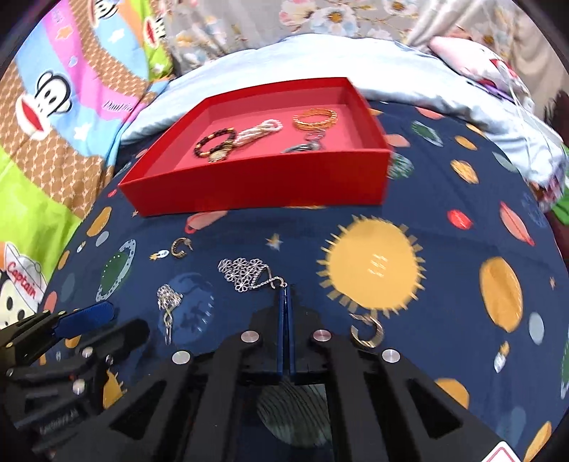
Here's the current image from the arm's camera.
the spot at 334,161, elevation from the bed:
4 centimetres.
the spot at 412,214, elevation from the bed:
0 centimetres.
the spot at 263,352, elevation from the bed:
4 centimetres.
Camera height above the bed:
12 centimetres.
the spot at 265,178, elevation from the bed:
3 centimetres.
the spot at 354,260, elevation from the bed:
0 centimetres.
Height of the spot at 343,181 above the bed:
3 centimetres.
